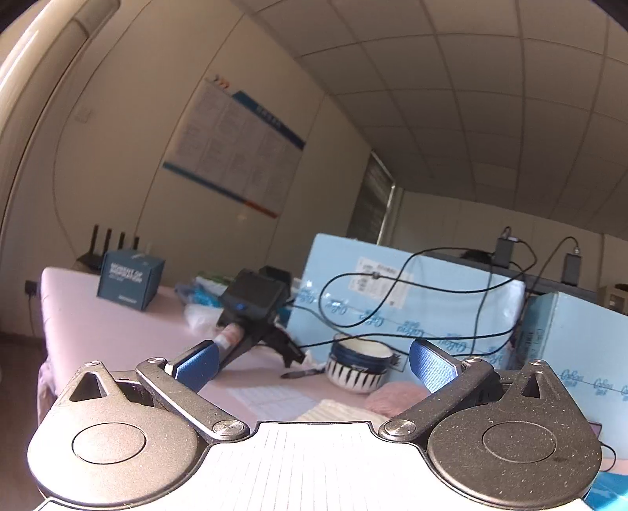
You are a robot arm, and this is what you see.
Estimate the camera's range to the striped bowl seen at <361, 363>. 46.4 cm.
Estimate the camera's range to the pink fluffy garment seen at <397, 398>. 32.0 cm.
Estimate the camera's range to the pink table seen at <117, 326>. 39.7 cm.
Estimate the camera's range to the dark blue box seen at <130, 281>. 50.0 cm.
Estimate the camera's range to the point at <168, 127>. 148.4 cm.
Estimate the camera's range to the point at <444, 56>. 150.3 cm.
